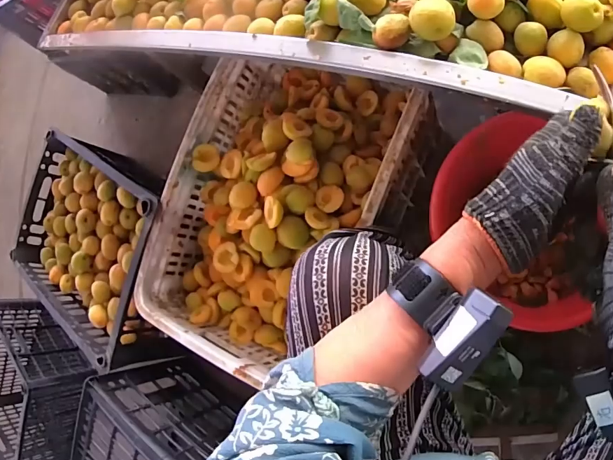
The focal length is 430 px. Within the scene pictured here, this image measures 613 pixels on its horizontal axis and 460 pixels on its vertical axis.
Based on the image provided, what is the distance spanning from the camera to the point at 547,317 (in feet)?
1.750

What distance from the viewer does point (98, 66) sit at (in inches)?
38.01

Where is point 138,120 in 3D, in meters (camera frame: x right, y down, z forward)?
(-0.469, -0.285, 1.078)

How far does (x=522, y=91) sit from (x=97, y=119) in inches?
46.96

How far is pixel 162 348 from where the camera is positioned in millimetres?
993

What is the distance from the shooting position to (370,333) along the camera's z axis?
296 millimetres

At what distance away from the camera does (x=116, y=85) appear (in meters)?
1.103

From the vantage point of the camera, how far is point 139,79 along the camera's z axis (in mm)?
1016

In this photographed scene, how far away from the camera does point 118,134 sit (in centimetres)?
111.2

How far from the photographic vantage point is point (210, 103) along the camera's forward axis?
70.2 cm

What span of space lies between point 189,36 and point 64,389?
0.957 meters

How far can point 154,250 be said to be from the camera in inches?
27.63

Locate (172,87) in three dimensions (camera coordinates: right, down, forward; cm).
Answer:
(-36.2, -35.3, 102.8)

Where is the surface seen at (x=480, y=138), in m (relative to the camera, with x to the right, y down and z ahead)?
(0.220, -0.122, 0.518)
